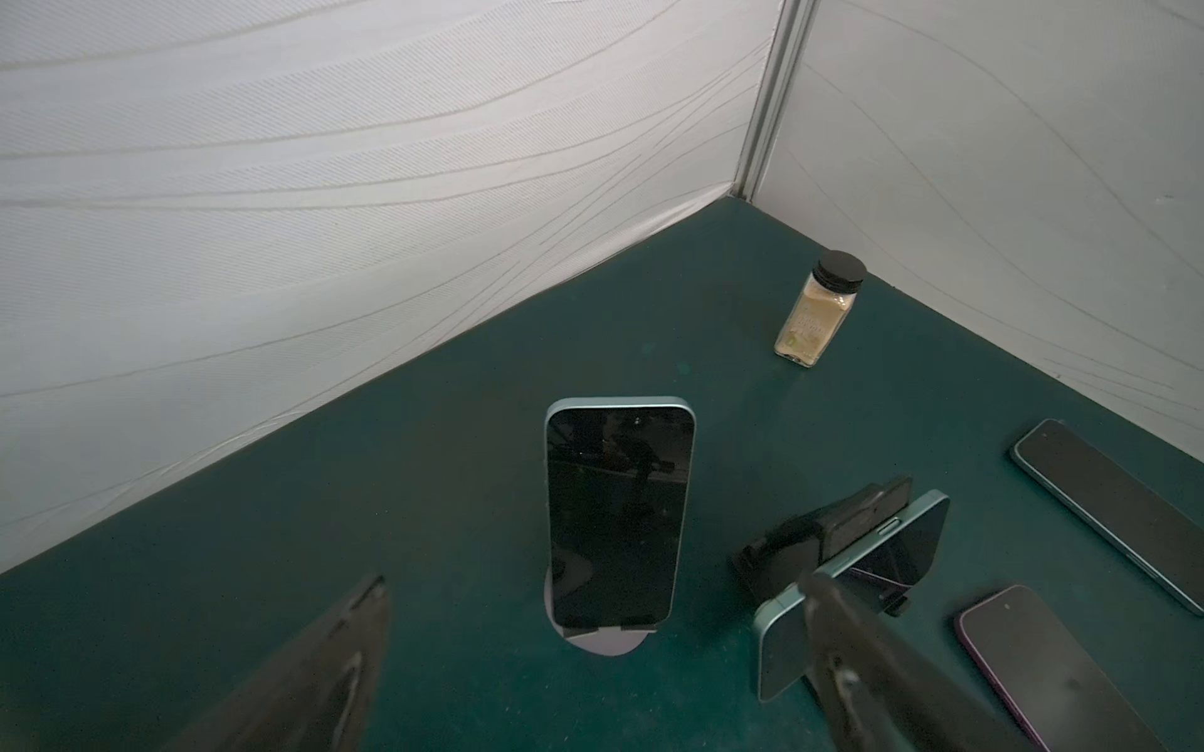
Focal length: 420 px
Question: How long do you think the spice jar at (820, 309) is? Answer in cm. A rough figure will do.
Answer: About 11 cm

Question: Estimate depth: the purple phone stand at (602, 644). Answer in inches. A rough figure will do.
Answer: About 11 in

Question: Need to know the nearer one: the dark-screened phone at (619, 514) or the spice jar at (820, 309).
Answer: The dark-screened phone

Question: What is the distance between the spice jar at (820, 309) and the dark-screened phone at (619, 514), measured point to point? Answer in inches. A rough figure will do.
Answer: About 11 in

